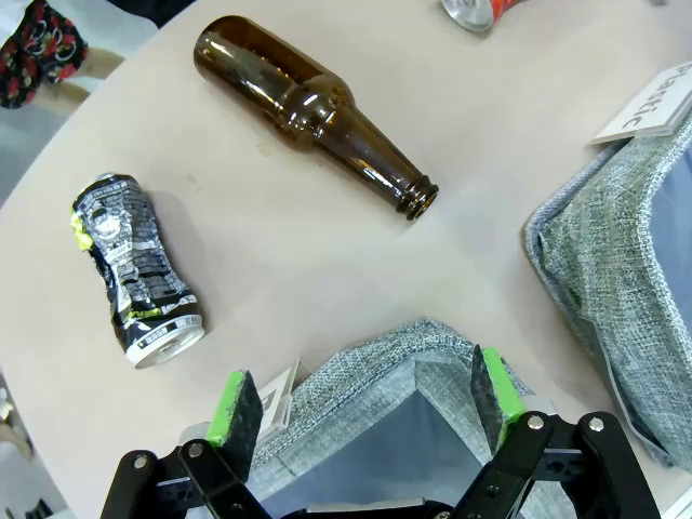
How far are the dark can near [135, 270] and pixel [377, 447] from each other in metres?
=> Estimated: 0.190 metres.
Range to the dark can near [135, 270] in metres?
=> About 0.227 metres.
How much distance separates the camera from pixel [508, 152] in metres?
=> About 0.237 metres from the camera.
